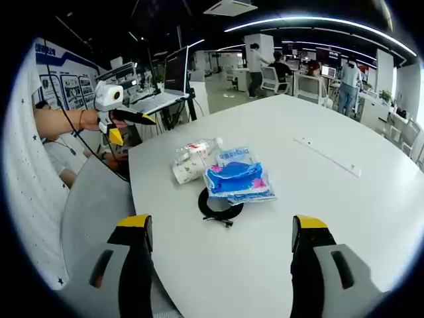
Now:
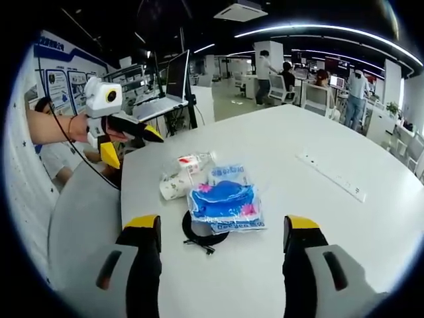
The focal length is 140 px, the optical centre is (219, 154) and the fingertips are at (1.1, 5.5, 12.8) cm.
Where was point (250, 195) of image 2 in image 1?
[259, 170]
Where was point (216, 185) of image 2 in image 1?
[225, 166]
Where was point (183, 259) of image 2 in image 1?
[203, 235]
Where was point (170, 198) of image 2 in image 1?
[184, 181]
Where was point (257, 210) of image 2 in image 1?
[266, 183]
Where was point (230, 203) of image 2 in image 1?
[242, 178]
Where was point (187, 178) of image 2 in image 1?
[199, 161]
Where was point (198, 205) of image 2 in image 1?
[214, 182]
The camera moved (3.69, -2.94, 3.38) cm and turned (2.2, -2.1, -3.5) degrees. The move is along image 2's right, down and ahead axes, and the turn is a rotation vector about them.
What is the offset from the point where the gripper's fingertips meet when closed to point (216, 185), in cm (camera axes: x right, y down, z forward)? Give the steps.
Match in image 1: (225, 166)
Lens distortion: too large to triangulate
Depth by eye: about 34.3 cm
Right of the camera: about -0.7 cm
Down from the camera: about 7.8 cm
From the fingertips = (right, down, depth) - fingertips = (-0.7, 7.8, 34.3) - (1.1, 5.5, 12.8) = (-1.8, 2.3, 21.5) cm
If I closed now, would that point be between the fingertips? no
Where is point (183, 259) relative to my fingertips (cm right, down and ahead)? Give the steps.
Match in image 1: (203, 235)
Lens distortion: too large to triangulate
Depth by eye: about 21.0 cm
Right of the camera: about -6.9 cm
Down from the camera: about 20.5 cm
From the fingertips = (right, down, depth) - fingertips = (-6.9, 20.5, 21.0) - (1.1, 5.5, 12.8) = (-8.0, 15.0, 8.2) cm
If I closed now, would that point be between the fingertips? no
